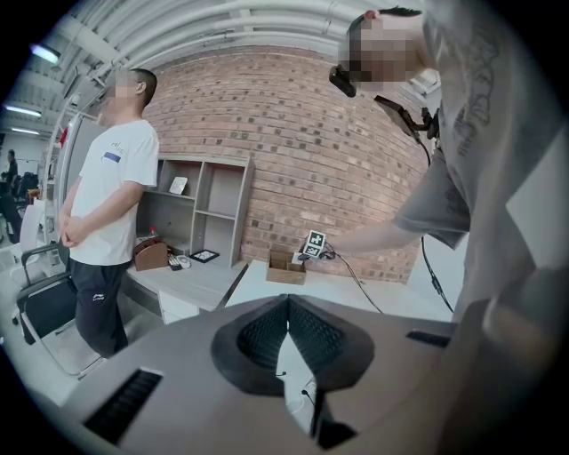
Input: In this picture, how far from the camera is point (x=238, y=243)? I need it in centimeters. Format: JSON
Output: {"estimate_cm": 77.6}
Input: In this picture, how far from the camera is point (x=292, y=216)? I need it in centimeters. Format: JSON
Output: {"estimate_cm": 80.5}
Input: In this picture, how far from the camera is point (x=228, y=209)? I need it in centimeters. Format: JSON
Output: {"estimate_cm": 78.9}
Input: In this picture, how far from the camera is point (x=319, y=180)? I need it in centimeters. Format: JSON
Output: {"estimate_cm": 77.4}
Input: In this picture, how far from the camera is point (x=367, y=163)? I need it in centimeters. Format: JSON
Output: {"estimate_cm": 75.7}
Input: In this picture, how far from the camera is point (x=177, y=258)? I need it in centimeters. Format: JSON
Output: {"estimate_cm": 57.8}
